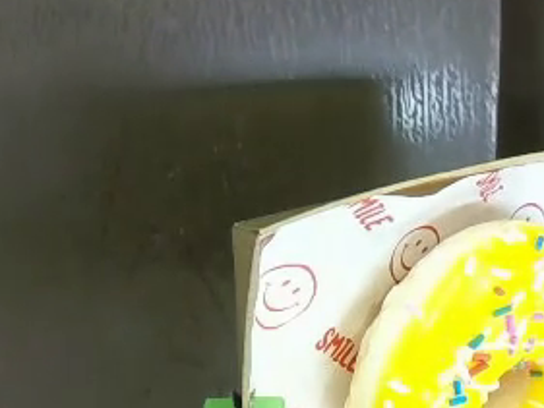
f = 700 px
[request] From the camera, how far is pixel (221, 10), in cm? Tell me briefly.
[reply] Estimated at 25.5 cm.
[request] What depth does the camera see pixel (506, 310) at, in cm? Tell me briefly.
[reply] Pixel (506, 310) sits about 17.2 cm away.
[request] How far into the scene is pixel (128, 234), counting from the camera, in cm? Tell me briefly.
[reply] 26.8 cm from the camera.
[request] In terms of depth, which comes first from the camera: pixel (142, 403) or pixel (411, 283)? Tell me briefly.
[reply] Pixel (411, 283).
[request] Is pixel (417, 70) at less than 40 cm from the camera?
[reply] yes
[request] depth of pixel (14, 122)
Give it in cm. Tell me briefly.
[reply] Around 24.9 cm.
[request] need distance pixel (417, 70) to pixel (411, 283)
Give it in cm. Tell me briefly.
[reply] The distance is about 13.2 cm.
